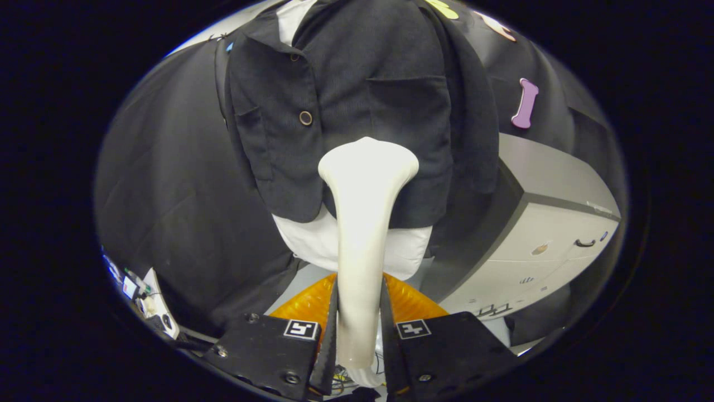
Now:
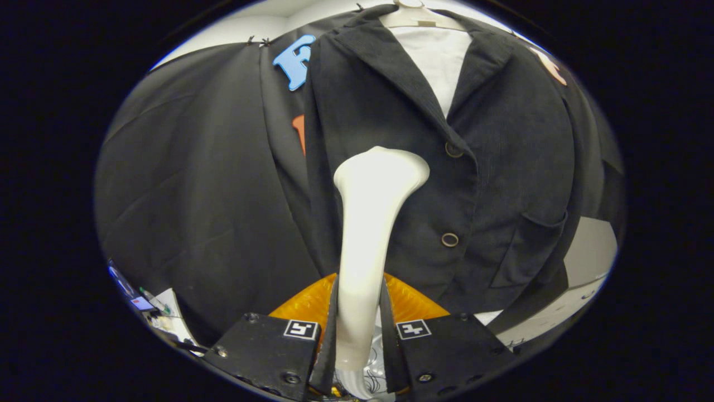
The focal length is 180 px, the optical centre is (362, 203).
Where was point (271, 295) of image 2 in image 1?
[239, 260]
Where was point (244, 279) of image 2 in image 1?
[211, 242]
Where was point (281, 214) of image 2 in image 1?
[236, 174]
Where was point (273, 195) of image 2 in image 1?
[227, 157]
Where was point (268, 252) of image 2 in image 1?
[228, 211]
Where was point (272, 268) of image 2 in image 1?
[234, 228]
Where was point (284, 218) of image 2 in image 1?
[239, 177]
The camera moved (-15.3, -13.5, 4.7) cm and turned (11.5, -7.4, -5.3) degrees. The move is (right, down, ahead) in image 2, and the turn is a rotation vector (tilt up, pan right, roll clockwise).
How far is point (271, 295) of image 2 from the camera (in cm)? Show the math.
Same point in image 1: (239, 260)
Lens distortion: too large to triangulate
Depth: about 83.3 cm
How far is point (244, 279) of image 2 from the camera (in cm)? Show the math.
Same point in image 1: (211, 242)
Lens distortion: too large to triangulate
Depth: about 69.9 cm
